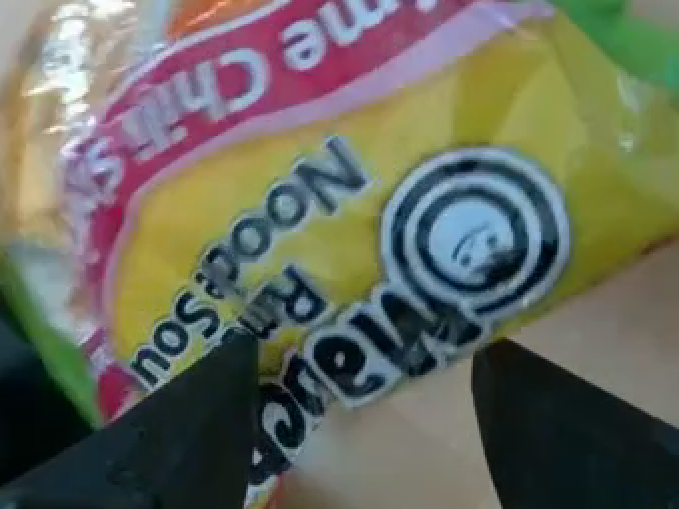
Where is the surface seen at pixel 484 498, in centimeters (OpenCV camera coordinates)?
(3.4, 5.7, 15.4)

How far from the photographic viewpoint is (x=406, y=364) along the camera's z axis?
3.77 inches

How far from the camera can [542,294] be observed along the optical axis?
0.288ft

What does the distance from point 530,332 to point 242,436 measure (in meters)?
0.072

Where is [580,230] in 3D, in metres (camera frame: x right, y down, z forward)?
(0.031, -0.003, 0.085)

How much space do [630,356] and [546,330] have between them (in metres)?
0.016

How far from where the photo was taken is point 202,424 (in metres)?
0.072

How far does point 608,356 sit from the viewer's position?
13.0 centimetres

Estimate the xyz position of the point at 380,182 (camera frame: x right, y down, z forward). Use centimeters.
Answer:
(0.6, -1.0, 9.0)

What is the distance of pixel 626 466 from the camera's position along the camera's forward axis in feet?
0.216

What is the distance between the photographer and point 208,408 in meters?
0.076

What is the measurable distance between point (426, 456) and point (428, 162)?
93mm

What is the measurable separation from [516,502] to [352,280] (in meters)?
0.038

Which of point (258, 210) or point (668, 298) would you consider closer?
point (258, 210)

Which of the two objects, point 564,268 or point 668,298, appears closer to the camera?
point 564,268

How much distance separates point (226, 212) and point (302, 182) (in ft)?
0.046

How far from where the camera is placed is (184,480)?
64 mm

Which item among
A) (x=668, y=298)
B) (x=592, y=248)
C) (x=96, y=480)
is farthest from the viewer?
(x=668, y=298)

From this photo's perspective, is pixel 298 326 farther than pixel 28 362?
No

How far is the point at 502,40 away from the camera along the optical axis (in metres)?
0.083

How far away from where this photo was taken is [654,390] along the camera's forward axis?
128mm

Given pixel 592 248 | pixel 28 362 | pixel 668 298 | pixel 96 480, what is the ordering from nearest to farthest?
pixel 96 480
pixel 592 248
pixel 668 298
pixel 28 362

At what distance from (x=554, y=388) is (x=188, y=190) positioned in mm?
61
